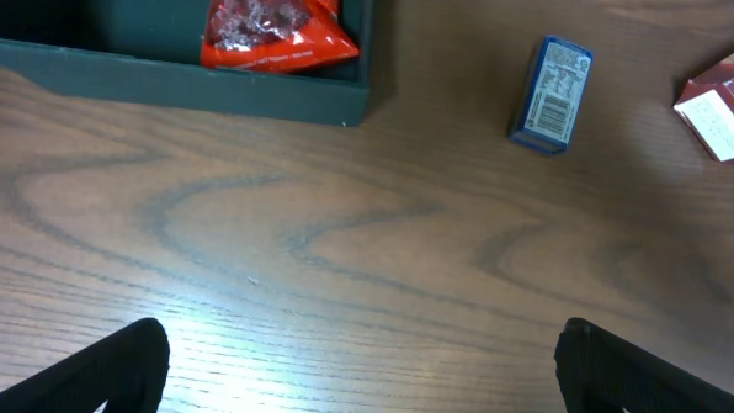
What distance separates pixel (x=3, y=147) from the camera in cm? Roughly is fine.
26

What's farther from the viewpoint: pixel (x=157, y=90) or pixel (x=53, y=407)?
pixel (x=157, y=90)

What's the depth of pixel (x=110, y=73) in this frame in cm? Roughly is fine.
21

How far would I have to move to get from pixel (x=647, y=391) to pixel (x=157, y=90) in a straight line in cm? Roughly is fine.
26

